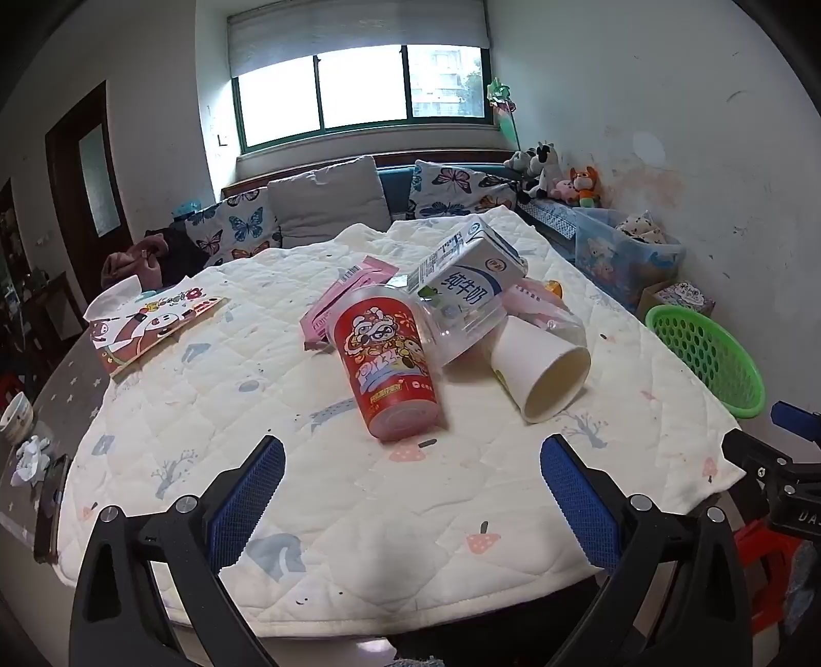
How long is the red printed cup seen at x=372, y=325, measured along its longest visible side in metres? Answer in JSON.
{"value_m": 0.134}
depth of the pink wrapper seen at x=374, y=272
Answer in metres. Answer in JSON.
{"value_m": 0.350}
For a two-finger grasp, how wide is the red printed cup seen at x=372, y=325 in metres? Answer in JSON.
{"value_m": 0.063}
